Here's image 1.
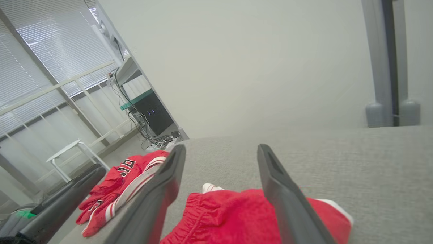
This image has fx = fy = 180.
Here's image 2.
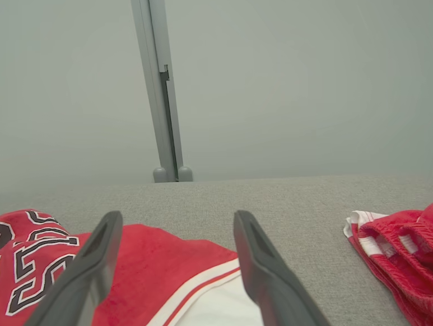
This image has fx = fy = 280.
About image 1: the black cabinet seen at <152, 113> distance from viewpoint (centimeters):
213.5
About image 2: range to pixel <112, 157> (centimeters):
77.0
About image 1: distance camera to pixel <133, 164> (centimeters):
46.1
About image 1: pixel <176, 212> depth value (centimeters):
25.3
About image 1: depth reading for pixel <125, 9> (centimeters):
84.1
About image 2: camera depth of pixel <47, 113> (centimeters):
70.5
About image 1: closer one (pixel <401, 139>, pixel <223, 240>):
pixel <223, 240>
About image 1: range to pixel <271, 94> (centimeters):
65.2
